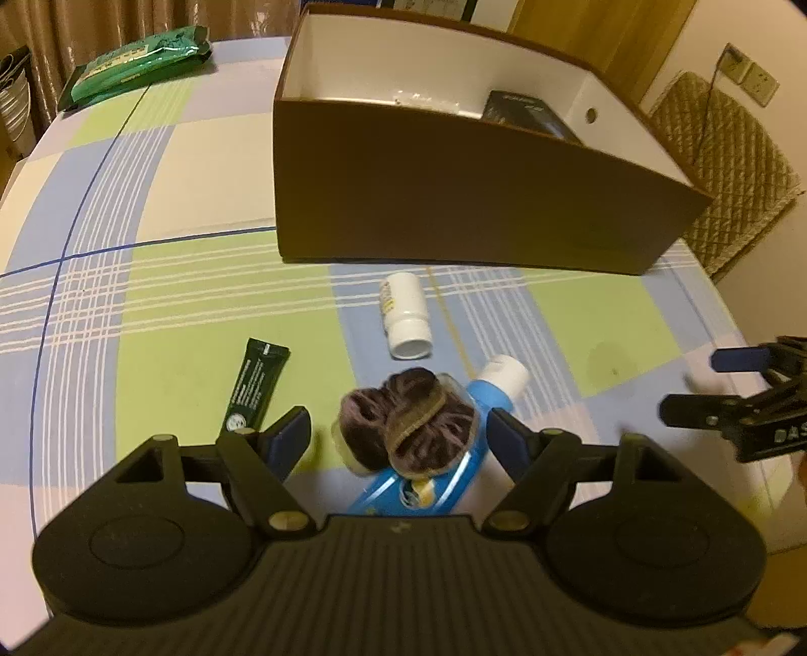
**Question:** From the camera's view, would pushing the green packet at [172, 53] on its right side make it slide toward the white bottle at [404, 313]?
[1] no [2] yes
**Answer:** [1] no

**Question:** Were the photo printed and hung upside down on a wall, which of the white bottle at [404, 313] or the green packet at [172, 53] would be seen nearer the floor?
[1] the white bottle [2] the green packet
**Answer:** [2] the green packet

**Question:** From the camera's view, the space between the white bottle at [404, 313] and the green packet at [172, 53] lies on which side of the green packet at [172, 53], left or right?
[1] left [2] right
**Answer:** [2] right

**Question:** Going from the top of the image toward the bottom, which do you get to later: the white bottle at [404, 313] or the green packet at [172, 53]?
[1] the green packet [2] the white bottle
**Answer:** [2] the white bottle

